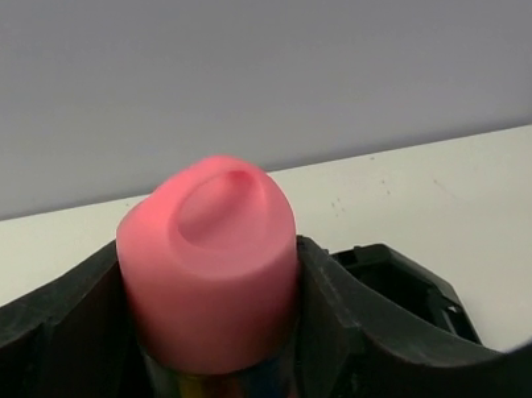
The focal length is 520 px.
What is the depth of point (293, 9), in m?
0.29
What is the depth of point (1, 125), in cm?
31.7
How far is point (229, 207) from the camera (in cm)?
12.2
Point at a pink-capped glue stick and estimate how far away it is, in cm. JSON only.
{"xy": [205, 247], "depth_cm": 11.3}
